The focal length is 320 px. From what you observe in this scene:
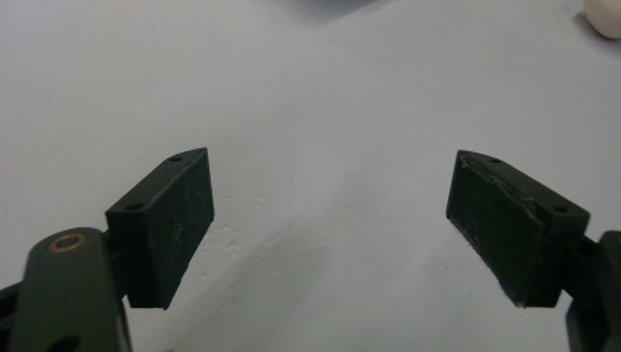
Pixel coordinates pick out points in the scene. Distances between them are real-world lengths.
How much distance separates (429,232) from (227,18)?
194 millimetres

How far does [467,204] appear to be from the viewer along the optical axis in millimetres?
96

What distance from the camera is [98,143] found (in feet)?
0.529

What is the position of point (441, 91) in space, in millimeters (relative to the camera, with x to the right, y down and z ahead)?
(83, -53, 200)

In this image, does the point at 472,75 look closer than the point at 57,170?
No

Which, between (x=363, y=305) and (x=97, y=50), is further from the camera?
(x=97, y=50)

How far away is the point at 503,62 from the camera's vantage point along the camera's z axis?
22.0cm

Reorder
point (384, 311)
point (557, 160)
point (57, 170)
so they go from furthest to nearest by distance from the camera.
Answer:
point (557, 160) → point (57, 170) → point (384, 311)

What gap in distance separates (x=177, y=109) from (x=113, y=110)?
0.034 meters

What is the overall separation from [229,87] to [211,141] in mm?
41

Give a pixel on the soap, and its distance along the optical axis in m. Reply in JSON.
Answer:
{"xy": [604, 16], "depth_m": 0.228}

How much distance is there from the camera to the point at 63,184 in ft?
0.484

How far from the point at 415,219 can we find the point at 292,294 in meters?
0.068

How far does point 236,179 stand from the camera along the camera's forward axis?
15.6 centimetres

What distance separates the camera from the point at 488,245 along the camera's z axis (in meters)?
0.087

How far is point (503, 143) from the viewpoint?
182mm

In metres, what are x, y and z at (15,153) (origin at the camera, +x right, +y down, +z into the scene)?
(-0.144, -0.011, 0.154)

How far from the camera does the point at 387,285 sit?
0.443 ft
